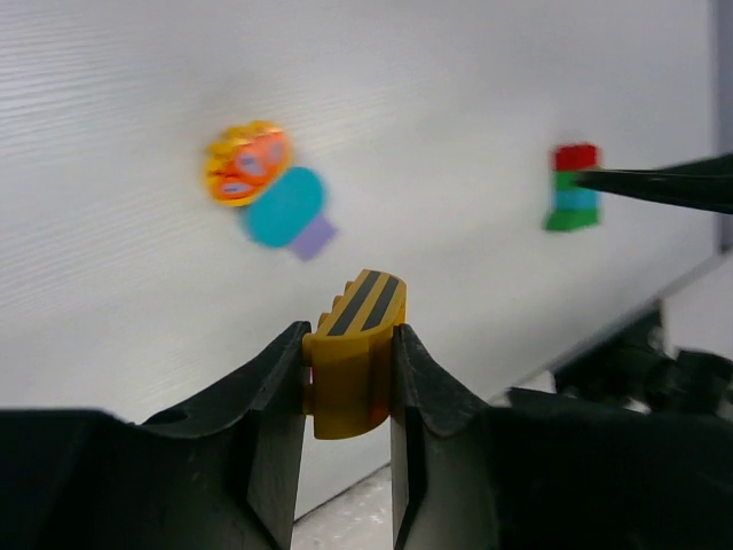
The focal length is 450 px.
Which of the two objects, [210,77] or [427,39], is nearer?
[210,77]

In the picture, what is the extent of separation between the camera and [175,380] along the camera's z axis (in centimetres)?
31.9

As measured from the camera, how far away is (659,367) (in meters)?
0.48

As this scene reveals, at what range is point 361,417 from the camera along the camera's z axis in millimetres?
122

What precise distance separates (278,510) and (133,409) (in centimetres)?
26.5

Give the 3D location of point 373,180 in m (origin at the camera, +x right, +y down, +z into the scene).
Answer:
(0.010, -0.082, 0.363)

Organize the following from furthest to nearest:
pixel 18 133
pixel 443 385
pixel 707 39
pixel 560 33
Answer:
pixel 707 39
pixel 560 33
pixel 18 133
pixel 443 385

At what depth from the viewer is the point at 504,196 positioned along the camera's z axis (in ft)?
1.40

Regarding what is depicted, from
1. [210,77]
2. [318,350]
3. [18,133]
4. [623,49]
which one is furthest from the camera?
[623,49]

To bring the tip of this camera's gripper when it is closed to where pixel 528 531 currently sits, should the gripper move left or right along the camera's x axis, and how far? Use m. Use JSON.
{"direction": "right", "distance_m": 0.017}

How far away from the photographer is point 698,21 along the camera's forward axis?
513 mm

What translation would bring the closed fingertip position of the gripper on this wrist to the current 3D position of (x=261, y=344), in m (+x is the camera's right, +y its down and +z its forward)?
(-0.071, 0.031, 0.194)

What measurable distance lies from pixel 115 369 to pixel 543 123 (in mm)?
426

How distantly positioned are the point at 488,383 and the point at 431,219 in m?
0.19

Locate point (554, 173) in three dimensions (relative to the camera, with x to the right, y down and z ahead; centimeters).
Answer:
(19.4, -10.9, 44.8)

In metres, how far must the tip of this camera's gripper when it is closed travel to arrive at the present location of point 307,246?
0.17

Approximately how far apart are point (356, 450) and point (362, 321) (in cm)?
30.7

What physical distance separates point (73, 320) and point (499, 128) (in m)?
0.38

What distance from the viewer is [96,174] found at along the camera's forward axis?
0.906 feet

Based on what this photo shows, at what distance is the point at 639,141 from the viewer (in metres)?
0.50

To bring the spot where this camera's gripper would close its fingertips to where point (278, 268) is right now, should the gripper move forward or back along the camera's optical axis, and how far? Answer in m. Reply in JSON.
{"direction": "forward", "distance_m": 0.190}

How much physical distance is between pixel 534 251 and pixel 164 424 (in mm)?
443

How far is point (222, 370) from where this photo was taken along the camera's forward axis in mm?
334

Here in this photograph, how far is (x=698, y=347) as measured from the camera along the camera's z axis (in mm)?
631

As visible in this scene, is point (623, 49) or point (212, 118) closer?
point (212, 118)

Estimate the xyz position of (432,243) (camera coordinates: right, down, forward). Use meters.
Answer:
(0.063, -0.034, 0.399)

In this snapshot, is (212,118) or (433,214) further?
(433,214)
